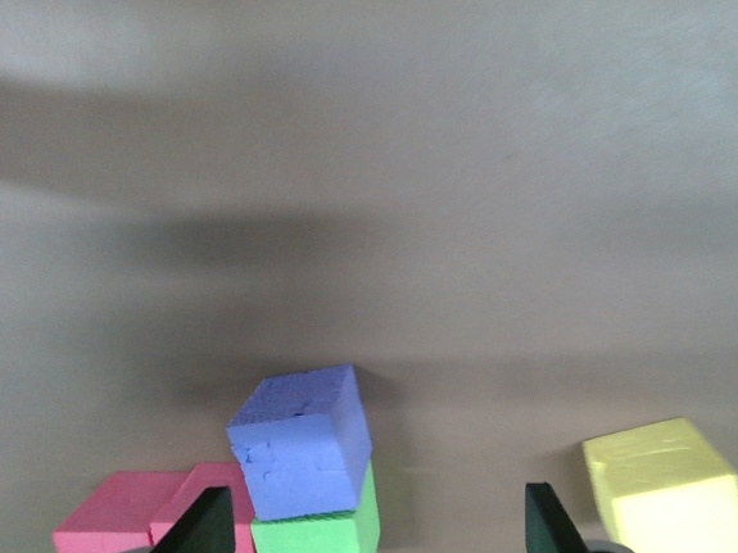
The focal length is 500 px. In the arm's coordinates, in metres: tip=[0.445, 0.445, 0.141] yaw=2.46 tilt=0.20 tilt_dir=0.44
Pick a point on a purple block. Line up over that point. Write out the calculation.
Purple block: at (300, 439)
Spot straight below the gripper: (414, 338)
Gap right in the picture: about -0.055 m
Gap up in the picture: about -0.036 m
Picture right, in the arm's axes = (cos(yaw), sin(yaw)) = (cos(2.46), sin(2.46)) = (-0.777, 0.630)
Picture up, in the arm's axes = (-sin(yaw), cos(yaw)) = (-0.630, -0.777)
Move = gap right * picture right + gap up * picture up = -0.055 * (-0.777, 0.630) + (-0.036) * (-0.630, -0.777) = (0.065, -0.007) m
Goal = tip + move = (0.445, 0.445) + (0.065, -0.007) = (0.510, 0.438) m
Length of the move = sqrt(0.065^2 + (-0.007)^2) = 0.065 m
Lined up to begin with (within 0.02 m)? 0.065 >= 0.02, so no
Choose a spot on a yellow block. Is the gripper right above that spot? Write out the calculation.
Yellow block: at (669, 494)
Spot straight below the gripper: (414, 338)
Gap right in the picture: about 0.136 m
Gap up in the picture: about -0.062 m
Picture right, in the arm's axes = (cos(yaw), sin(yaw)) = (cos(2.46), sin(2.46)) = (-0.777, 0.630)
Picture up, in the arm's axes = (-sin(yaw), cos(yaw)) = (-0.630, -0.777)
Move = gap right * picture right + gap up * picture up = 0.136 * (-0.777, 0.630) + (-0.062) * (-0.630, -0.777) = (-0.067, 0.134) m
Goal = tip + move = (0.445, 0.445) + (-0.067, 0.134) = (0.378, 0.579) m
Length of the move = sqrt((-0.067)^2 + 0.134^2) = 0.150 m
Lined up (within 0.02 m)? 0.150 >= 0.02, so no
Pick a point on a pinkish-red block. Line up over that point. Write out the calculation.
Pinkish-red block: at (109, 525)
Spot straight below the gripper: (414, 338)
Gap right in the picture: about -0.178 m
Gap up in the picture: about -0.102 m
Picture right, in the arm's axes = (cos(yaw), sin(yaw)) = (cos(2.46), sin(2.46)) = (-0.777, 0.630)
Picture up, in the arm's axes = (-sin(yaw), cos(yaw)) = (-0.630, -0.777)
Move = gap right * picture right + gap up * picture up = -0.178 * (-0.777, 0.630) + (-0.102) * (-0.630, -0.777) = (0.203, -0.033) m
Goal = tip + move = (0.445, 0.445) + (0.203, -0.033) = (0.648, 0.412) m
Length of the move = sqrt(0.203^2 + (-0.033)^2) = 0.206 m
Lined up to begin with (within 0.02 m)? 0.206 >= 0.02, so no
